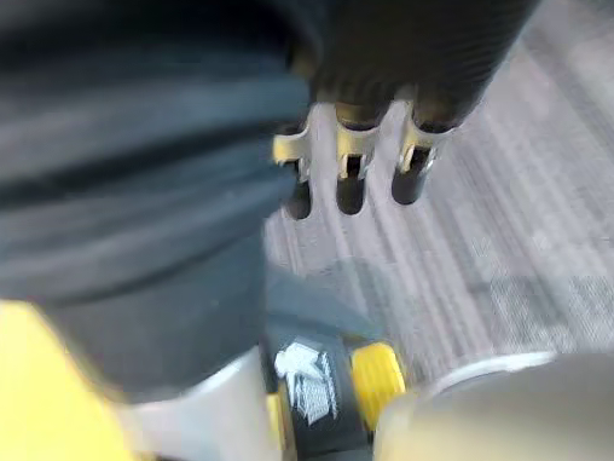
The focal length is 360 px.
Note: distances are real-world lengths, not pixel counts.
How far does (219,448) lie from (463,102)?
90 mm

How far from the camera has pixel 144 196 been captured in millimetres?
49

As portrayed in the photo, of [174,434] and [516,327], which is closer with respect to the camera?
[174,434]

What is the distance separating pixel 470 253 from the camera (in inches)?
22.08

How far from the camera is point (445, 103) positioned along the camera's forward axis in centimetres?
8.6

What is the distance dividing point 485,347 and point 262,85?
558 mm

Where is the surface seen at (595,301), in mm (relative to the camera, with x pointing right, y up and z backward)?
(379, -94, -458)

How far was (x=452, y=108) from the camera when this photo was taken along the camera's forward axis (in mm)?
89

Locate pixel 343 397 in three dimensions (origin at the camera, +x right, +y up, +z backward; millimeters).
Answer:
(41, -186, -403)

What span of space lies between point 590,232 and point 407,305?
277 millimetres

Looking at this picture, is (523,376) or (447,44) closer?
(447,44)

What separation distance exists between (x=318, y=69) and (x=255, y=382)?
58mm

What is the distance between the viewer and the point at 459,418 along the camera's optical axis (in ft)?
0.356

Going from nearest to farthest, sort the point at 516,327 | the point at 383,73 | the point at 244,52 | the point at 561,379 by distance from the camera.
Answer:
the point at 244,52
the point at 383,73
the point at 561,379
the point at 516,327

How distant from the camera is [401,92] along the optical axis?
79mm

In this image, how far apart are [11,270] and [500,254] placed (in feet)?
1.942

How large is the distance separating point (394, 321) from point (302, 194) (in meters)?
0.491

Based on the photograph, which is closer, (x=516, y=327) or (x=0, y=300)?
(x=0, y=300)

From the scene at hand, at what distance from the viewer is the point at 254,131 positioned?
54 millimetres

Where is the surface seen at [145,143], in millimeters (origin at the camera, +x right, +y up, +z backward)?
(-19, 11, -45)

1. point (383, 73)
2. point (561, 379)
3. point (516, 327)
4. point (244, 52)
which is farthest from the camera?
point (516, 327)

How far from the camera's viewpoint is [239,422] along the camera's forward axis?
0.066 meters

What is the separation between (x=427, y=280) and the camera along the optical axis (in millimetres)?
581
